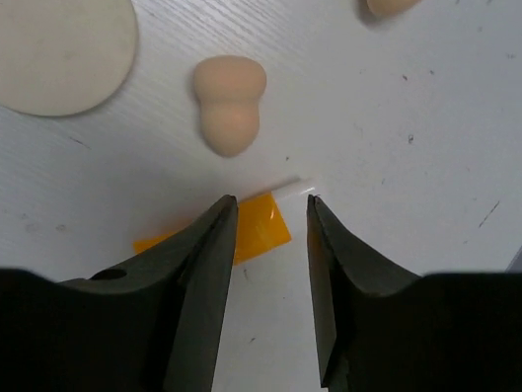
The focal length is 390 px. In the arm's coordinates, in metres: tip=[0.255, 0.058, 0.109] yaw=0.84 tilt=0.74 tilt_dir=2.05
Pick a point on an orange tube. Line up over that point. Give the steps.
Orange tube: at (264, 227)
Going straight down, the gripper lands at: (230, 156)
Gap right in the image ≈ 0.016 m
Gap up in the image ≈ -0.039 m
Image right, in the arm's axes = (cos(yaw), sin(yaw)) = (cos(0.84), sin(0.84)) = (0.667, 0.745)
Image up, in the arm's axes = (-sin(yaw), cos(yaw)) = (-0.745, 0.667)
Move = gap right * image right + gap up * image up = 0.016 * (0.667, 0.745) + (-0.039) * (-0.745, 0.667) = (0.040, -0.014) m
New position = tip + move = (0.255, 0.058) + (0.040, -0.014) = (0.295, 0.044) m
Length of the move = sqrt(0.040^2 + (-0.014)^2) = 0.042 m
Lined up already (within 0.02 m)? 0.042 >= 0.02, so no
